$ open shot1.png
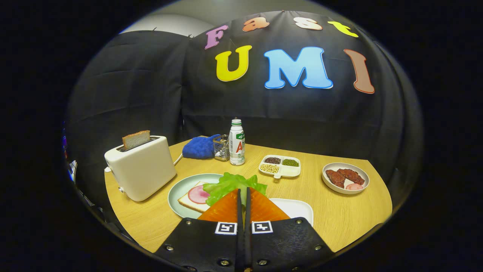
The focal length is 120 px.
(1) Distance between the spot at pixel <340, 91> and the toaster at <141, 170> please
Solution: 32.4 inches
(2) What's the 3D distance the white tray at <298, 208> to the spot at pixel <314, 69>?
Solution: 25.1 inches
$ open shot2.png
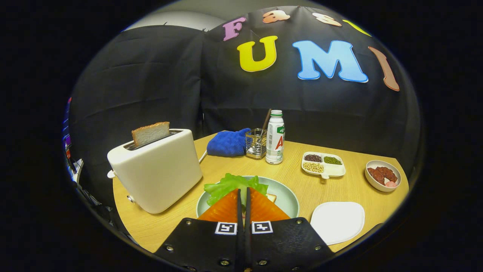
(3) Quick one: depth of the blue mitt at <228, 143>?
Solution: 19.3 inches
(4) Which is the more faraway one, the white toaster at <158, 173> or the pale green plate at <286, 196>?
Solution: The pale green plate
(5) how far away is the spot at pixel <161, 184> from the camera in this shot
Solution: 7.7 inches
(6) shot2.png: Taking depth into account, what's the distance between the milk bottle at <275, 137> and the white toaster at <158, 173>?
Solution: 13.4 inches
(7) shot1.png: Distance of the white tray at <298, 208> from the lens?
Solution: 9.3 inches
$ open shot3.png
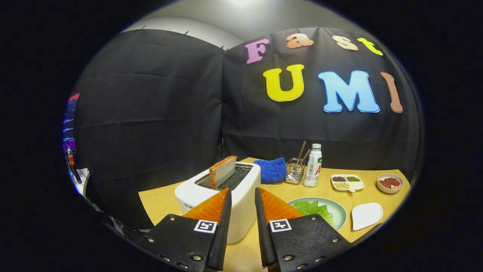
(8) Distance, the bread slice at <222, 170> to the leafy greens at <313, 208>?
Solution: 11.3 inches
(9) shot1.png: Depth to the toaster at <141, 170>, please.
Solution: 9.3 inches
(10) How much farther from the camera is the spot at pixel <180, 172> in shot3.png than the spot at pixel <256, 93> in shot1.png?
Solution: 6.8 inches
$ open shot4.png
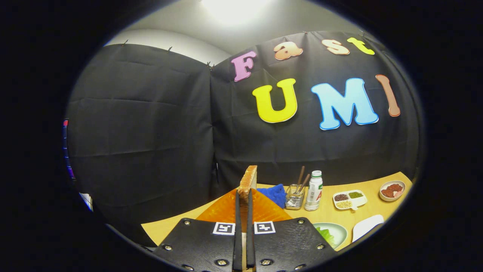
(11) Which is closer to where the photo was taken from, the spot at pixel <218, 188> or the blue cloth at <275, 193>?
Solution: The blue cloth at <275, 193>
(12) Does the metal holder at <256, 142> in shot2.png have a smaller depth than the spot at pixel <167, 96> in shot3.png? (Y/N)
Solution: Y
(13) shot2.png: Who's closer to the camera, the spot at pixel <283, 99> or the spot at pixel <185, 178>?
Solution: The spot at pixel <185, 178>
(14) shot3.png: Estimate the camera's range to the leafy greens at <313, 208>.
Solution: 10.4 inches
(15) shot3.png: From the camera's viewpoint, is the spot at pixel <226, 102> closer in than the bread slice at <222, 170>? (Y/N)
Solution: N
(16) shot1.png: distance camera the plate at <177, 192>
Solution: 10.8 inches
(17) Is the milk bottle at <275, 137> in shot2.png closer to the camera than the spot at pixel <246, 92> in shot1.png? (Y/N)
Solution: Y
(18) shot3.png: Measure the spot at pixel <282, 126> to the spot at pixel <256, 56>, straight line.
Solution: 27.7 inches
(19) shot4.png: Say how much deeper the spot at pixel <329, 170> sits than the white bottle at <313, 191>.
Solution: 6.7 inches
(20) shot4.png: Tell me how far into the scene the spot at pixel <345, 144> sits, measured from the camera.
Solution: 18.8 inches
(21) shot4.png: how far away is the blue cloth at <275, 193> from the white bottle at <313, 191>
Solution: 7.2 inches
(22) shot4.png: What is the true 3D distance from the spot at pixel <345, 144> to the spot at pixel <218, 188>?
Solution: 41.7 inches
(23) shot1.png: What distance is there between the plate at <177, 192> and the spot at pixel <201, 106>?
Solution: 30.3 inches
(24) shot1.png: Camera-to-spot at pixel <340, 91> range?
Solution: 15.7 inches
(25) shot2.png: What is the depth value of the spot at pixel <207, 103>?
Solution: 37.1 inches
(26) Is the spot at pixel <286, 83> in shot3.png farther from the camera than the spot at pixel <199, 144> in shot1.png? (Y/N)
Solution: Y
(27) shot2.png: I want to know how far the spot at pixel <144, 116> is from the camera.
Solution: 24.9 inches
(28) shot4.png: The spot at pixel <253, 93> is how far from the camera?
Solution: 31.4 inches
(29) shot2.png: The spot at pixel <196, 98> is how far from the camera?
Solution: 37.9 inches
